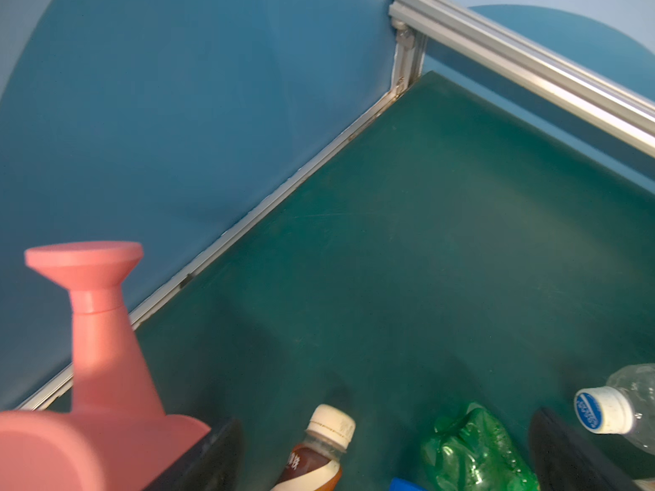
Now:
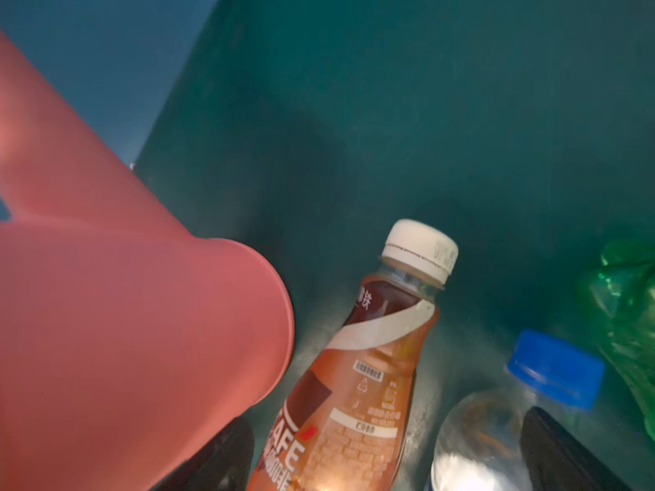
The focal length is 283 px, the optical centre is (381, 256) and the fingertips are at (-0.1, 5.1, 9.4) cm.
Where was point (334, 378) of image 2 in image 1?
out of view
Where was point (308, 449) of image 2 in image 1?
out of view
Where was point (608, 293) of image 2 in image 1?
[434, 450]
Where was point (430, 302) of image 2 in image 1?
[336, 462]
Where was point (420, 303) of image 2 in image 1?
[330, 462]
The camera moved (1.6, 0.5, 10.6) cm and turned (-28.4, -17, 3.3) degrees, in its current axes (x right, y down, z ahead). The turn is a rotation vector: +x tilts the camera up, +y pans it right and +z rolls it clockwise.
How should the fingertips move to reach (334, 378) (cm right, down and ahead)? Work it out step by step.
Same point in image 1: out of view, so can't triangulate
Estimated depth ~ 10.4 cm
Right of the camera ~ -1.7 cm
Down from the camera ~ 4.2 cm
From the fingertips = (right, down, depth) - fingertips = (-1.7, 4.2, 10.4) - (-0.1, 5.1, 9.4) = (-1.6, -0.9, 1.0) cm
Would closing now pinch that exact spot? maybe
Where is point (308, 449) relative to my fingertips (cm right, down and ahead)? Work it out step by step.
Same point in image 1: out of view, so can't triangulate
Estimated depth ~ 9.8 cm
Right of the camera ~ -2.5 cm
Down from the camera ~ 6.2 cm
From the fingertips = (right, down, depth) - fingertips = (-2.5, 6.2, 9.8) - (-0.1, 5.1, 9.4) = (-2.4, 1.1, 0.4) cm
Would closing now pinch that exact spot? maybe
